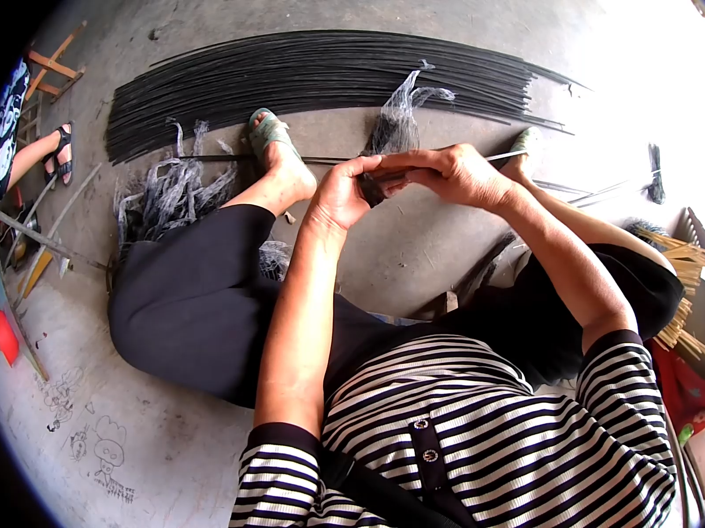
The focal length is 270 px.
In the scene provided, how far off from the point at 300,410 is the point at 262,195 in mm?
343

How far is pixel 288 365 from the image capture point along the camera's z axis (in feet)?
0.92

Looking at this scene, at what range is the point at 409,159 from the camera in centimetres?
28.5

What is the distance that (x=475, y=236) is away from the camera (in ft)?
1.99

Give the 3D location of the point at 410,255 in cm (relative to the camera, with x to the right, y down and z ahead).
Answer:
(13.8, -2.0, 63.2)

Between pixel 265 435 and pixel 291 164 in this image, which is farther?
pixel 291 164

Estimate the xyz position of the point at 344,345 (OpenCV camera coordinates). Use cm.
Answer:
(-1.2, 11.7, 38.0)

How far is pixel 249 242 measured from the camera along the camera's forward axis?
0.40 m

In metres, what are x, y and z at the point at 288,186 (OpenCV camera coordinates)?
(-0.119, -0.140, 0.474)

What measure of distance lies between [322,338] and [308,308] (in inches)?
1.59

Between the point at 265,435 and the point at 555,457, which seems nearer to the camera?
the point at 555,457

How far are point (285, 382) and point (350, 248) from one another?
40.9cm

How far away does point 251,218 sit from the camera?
409 mm

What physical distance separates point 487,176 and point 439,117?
320mm

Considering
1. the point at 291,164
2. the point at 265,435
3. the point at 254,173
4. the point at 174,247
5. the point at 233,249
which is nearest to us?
the point at 265,435

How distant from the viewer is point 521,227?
262 millimetres

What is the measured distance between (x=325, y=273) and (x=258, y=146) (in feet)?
1.16

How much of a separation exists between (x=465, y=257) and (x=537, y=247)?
37.5 centimetres

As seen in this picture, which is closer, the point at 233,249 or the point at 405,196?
the point at 233,249

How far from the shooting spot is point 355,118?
51.1 cm

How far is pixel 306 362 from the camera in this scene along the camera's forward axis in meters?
0.29

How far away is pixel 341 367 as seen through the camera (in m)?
0.35

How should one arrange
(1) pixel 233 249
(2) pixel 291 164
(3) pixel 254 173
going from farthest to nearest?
(3) pixel 254 173, (2) pixel 291 164, (1) pixel 233 249
